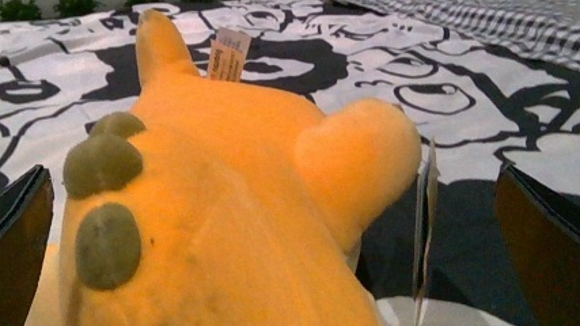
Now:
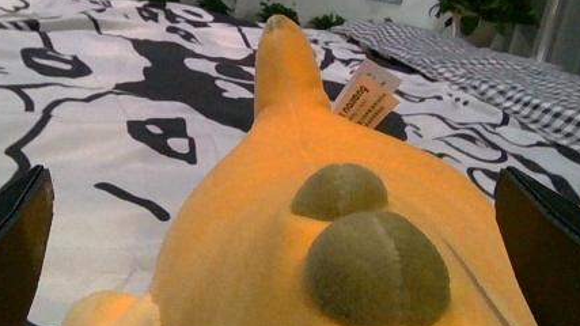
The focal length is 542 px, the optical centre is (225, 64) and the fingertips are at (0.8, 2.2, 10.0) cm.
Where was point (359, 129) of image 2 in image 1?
[207, 84]
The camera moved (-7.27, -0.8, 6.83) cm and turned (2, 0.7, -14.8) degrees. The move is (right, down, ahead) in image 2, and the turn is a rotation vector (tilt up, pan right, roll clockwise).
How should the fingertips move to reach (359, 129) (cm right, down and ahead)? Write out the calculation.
Match in image 1: (207, 84)
Lens distortion: small
With the camera's turn undone = (207, 84) rotated by (-2, -0.7, 14.8) degrees = (193, 97)
Parallax in x = 193 − 359 = -166 px
Pixels from centre = 193 − 225 = -32 px
Depth = (focal length × move right − pixels from centre × move ahead) ÷ parallax = (542 × (-7.27) − (-32) × 6.83) ÷ (-166) = (-3940.34 − (-218.56)) ÷ (-166) = -3721.78 ÷ (-166) = 22.4 cm
Right of the camera = (x − centre x) × depth ÷ focal length = (359 − 225) × 22.4 ÷ 542 = 5.5 cm
Down from the camera = (y − centre y) × depth ÷ focal length = (129 − 64) × 22.4 ÷ 542 = 2.7 cm
Offset = (right, down, depth) − fingertips = (5.5, 2.7, 22.4) − (0.8, 2.2, 10.0) = (4.7, 0.5, 12.4) cm
Would the fingertips close on that exact spot? no
